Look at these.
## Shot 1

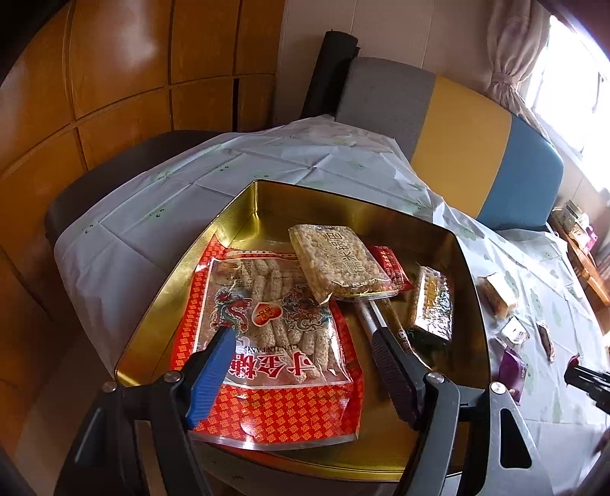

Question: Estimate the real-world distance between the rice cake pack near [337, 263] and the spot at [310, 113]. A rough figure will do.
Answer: I get 1.06 m.

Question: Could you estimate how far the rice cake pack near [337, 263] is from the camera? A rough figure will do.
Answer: The camera is 0.22 m from the rice cake pack near [337, 263].

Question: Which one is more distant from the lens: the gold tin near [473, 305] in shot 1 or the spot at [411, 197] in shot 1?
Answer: It would be the spot at [411, 197] in shot 1.

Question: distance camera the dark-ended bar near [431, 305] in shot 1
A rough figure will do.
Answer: That's 0.21 m.

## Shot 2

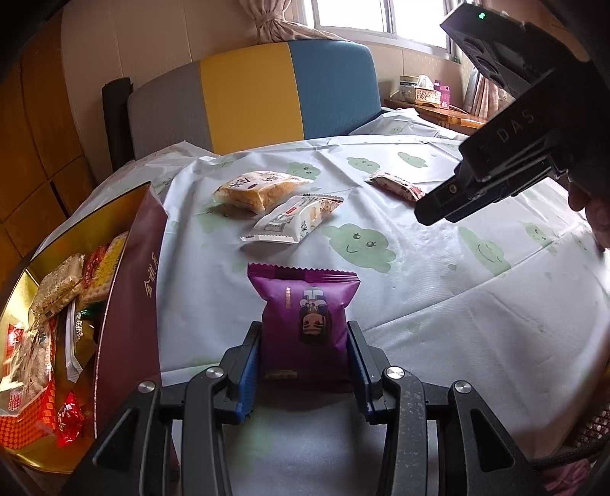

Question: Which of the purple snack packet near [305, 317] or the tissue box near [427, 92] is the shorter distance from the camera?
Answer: the purple snack packet

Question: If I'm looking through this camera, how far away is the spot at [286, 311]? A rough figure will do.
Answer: The depth is 0.10 m.

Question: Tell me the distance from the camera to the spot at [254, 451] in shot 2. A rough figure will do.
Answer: Somewhere near 0.08 m.

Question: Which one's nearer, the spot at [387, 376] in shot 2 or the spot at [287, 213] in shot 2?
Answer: Should be the spot at [387, 376] in shot 2.

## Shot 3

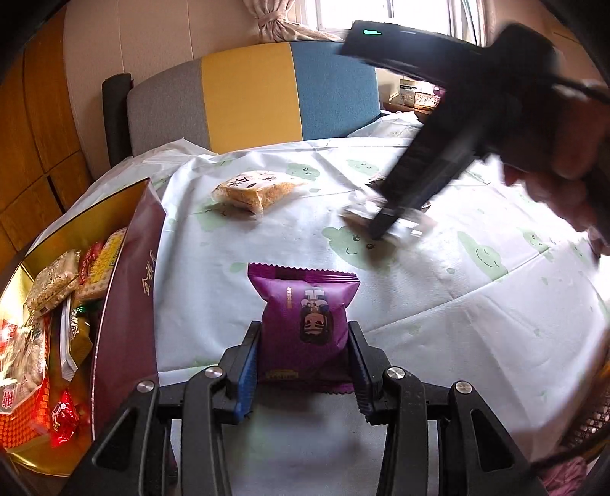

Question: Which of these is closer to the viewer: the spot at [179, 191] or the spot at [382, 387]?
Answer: The spot at [382, 387], I think.

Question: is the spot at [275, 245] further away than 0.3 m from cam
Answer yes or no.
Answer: No.

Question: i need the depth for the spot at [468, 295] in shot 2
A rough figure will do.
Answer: The spot at [468, 295] in shot 2 sits about 0.13 m away.

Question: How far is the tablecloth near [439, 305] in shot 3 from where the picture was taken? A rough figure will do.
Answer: Estimated at 0.14 m.

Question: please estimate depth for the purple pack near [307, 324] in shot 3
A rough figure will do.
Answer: The purple pack near [307, 324] in shot 3 sits about 0.10 m away.

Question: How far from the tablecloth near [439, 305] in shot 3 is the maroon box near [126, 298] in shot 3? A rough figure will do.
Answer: I get 0.19 m.

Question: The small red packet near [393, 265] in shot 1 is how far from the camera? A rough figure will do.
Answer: Maybe 0.25 m.

